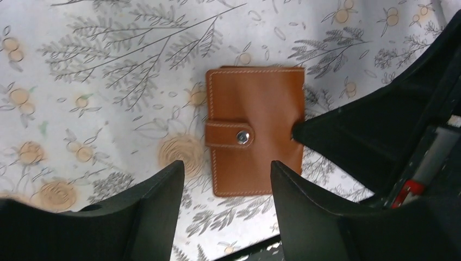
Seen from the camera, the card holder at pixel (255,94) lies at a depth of 0.18 m.
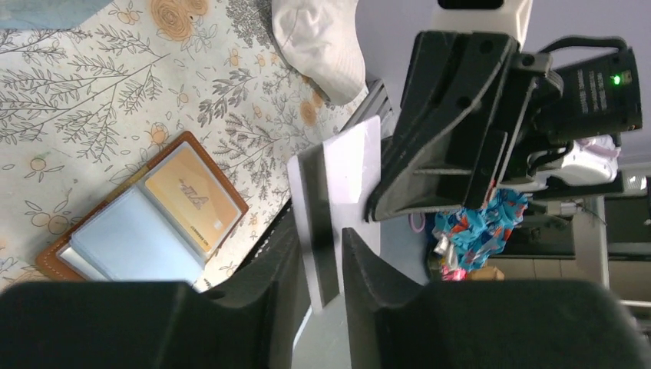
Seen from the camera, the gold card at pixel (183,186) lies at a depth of 0.29 m.
